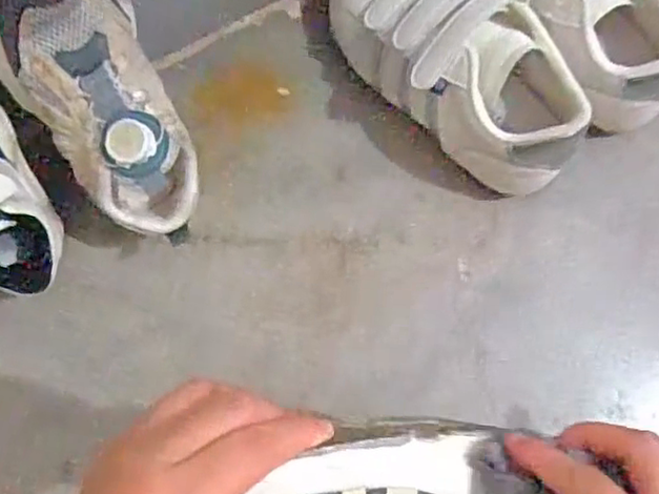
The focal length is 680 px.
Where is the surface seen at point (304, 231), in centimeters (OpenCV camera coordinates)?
(-2.0, -1.2, 54.1)

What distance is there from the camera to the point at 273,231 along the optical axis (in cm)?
53.9

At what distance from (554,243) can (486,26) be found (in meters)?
0.183

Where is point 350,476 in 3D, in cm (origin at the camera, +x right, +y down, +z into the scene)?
(0.9, 9.5, 28.0)

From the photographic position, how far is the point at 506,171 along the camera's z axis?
20.06 inches

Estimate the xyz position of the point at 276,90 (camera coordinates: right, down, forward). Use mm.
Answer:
(-45, -132, 584)

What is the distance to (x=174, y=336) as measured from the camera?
527 mm

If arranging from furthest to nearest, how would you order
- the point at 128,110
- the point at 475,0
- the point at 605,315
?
the point at 605,315 > the point at 475,0 > the point at 128,110

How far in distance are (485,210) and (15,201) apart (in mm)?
345

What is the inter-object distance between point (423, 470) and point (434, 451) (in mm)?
11

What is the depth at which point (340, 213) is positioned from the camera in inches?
21.53

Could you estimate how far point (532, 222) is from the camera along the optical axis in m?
0.557

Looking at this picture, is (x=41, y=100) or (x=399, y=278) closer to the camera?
(x=41, y=100)

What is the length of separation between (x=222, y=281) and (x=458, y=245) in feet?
0.619

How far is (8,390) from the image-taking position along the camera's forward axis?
508mm

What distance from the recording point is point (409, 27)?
0.513 metres

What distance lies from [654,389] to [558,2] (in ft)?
0.982

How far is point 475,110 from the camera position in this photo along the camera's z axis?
1.587 ft

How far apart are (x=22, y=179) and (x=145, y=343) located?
0.498ft

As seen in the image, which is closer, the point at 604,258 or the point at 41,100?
the point at 41,100

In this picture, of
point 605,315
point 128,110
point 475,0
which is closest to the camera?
point 128,110

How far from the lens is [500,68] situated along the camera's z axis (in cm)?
48.4

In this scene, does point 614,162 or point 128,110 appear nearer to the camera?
point 128,110
